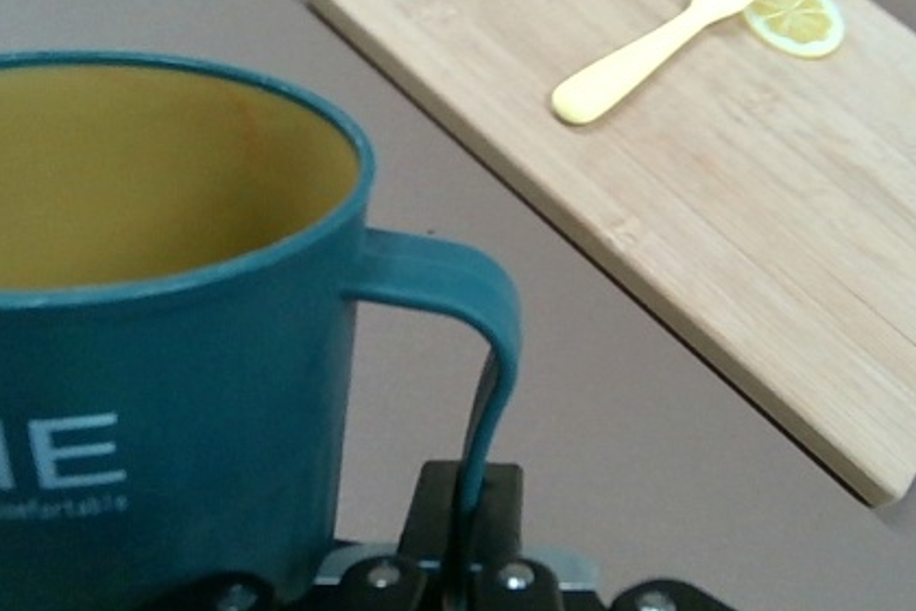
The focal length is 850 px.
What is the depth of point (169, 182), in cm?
14.3
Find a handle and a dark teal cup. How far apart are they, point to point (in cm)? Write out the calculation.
Handle: at (592, 90), depth: about 37.2 cm
Dark teal cup: at (97, 260), depth: about 14.8 cm
Difference across the image: about 12.4 cm
Depth difference = 37.2 - 14.8 = 22.4 cm
Distance = sqrt(difference across the image^2 + depth difference^2) = sqrt(12.4^2 + 22.4^2) = 25.6 cm
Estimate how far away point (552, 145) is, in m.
0.36
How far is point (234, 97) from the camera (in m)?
0.14
